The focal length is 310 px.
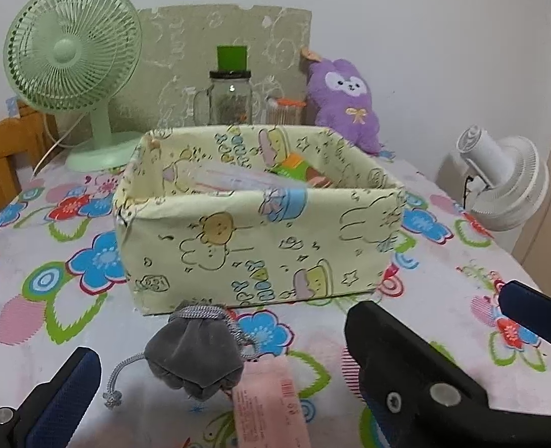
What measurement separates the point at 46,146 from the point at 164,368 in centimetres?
62.0

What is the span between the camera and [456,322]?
233mm

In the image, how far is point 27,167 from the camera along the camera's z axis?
0.554m

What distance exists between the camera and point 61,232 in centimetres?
29.5

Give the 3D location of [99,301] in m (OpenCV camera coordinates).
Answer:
(-0.144, 0.062, 0.221)

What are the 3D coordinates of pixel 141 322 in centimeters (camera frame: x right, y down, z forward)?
(-9.9, 7.3, 20.8)

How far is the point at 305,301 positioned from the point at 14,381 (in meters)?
0.235

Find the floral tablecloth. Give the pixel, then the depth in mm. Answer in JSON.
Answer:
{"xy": [33, 343], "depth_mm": 172}

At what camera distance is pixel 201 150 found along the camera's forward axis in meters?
0.300

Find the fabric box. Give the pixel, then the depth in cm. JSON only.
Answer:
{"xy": [261, 232], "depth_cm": 19.1}

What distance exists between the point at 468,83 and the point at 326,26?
0.466 m

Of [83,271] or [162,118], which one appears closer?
[83,271]

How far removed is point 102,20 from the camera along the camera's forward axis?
0.310 meters

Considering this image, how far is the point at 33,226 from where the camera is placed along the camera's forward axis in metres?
0.301

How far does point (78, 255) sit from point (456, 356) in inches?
14.18

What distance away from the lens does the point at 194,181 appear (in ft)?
0.786

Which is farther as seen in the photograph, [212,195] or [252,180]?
[252,180]

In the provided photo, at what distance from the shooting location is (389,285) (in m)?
0.269
